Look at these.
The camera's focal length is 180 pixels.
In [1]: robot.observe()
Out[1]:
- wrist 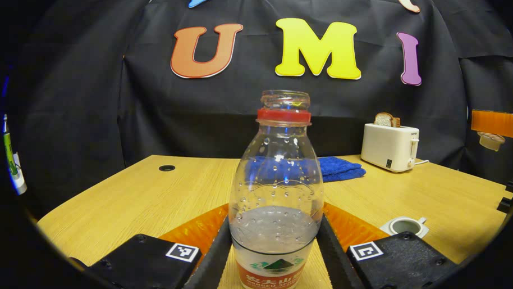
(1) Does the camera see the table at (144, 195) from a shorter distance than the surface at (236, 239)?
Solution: No
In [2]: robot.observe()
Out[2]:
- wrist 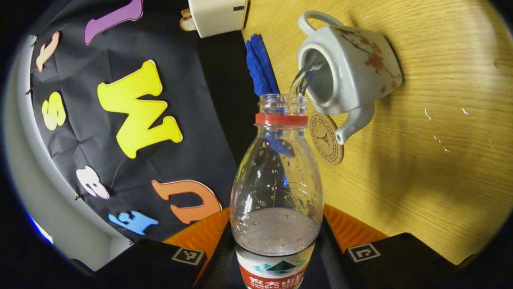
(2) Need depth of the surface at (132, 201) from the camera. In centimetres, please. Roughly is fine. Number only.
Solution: 69
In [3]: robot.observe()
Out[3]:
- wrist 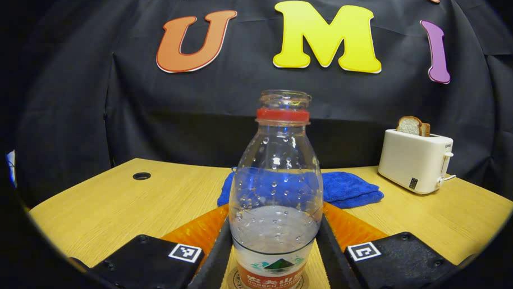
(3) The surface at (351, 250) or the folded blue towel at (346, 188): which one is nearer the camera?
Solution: surface at (351, 250)
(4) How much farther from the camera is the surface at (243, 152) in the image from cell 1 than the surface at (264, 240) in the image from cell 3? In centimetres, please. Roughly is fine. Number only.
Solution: 56
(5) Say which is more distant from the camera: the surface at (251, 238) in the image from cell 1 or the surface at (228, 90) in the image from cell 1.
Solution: surface at (228, 90) in the image from cell 1
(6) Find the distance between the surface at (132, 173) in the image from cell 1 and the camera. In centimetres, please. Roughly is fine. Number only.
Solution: 44
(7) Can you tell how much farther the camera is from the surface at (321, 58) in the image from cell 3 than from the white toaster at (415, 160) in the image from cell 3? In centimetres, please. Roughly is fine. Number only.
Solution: 14
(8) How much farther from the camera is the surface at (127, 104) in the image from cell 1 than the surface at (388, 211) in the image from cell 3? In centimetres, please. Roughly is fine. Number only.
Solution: 35
